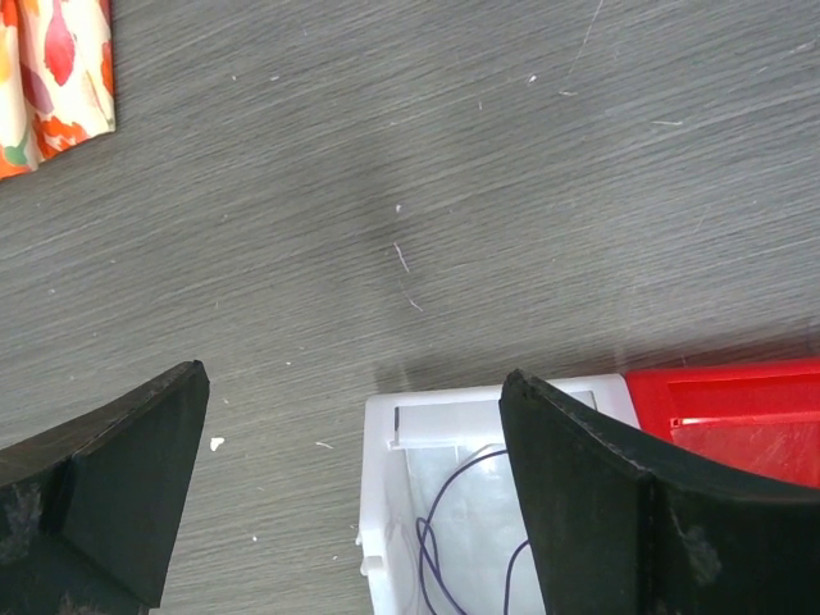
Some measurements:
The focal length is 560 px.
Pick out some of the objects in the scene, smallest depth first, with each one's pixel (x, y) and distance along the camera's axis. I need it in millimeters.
1. white plastic bin: [413, 442]; 257 mm
2. dark purple cord: [424, 529]; 308 mm

